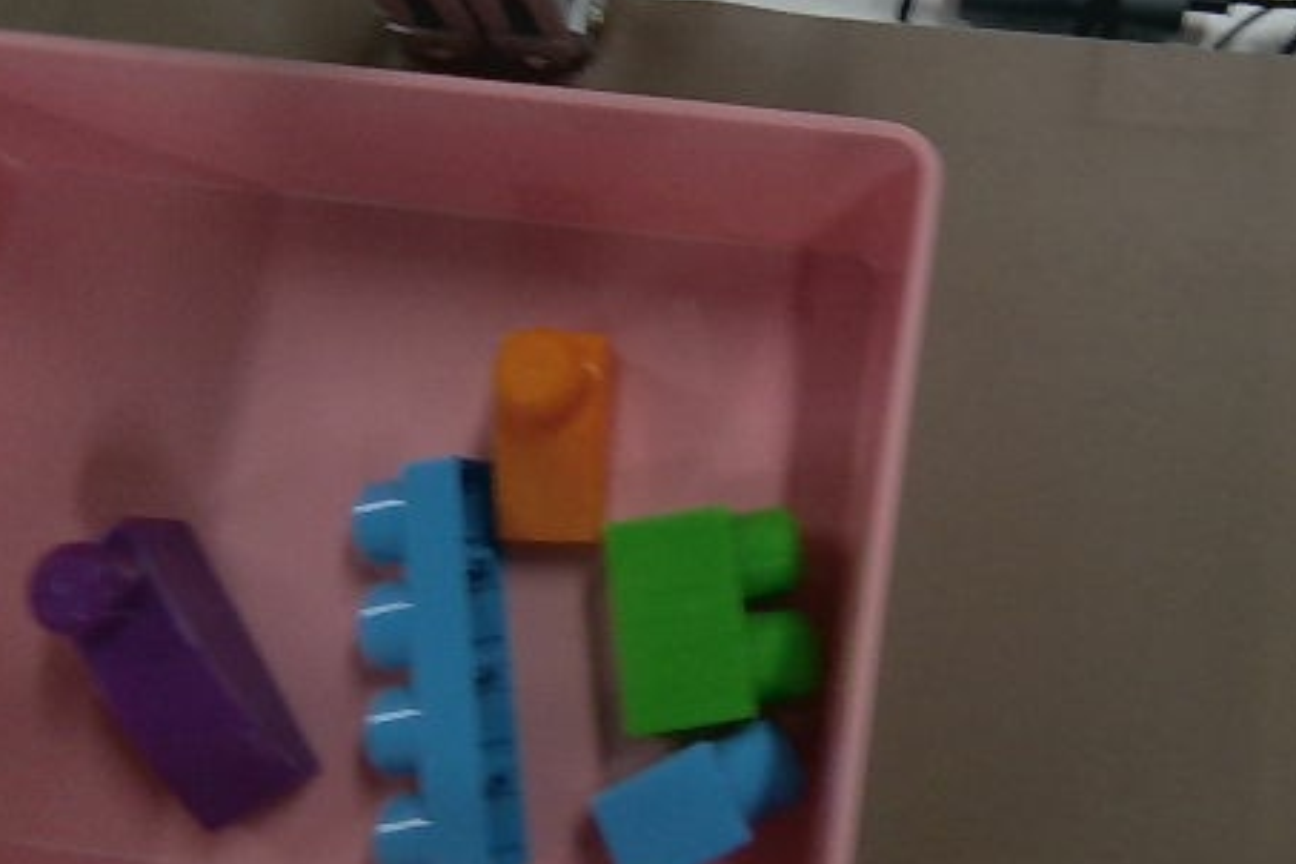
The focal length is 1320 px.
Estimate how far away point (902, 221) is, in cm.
37.6
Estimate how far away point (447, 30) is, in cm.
44.1
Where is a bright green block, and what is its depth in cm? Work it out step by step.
Location: (705, 659)
Edge pixels: (693, 510), (726, 722)
Size in pixels = √((726 − 693)² + (722 − 510)²) = 215 px
Actual size ≈ 6.2 cm
Depth = focal length × actual size / size in pixels = 1320 × 6.2 / 215 = 38.1 cm
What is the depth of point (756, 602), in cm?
42.2
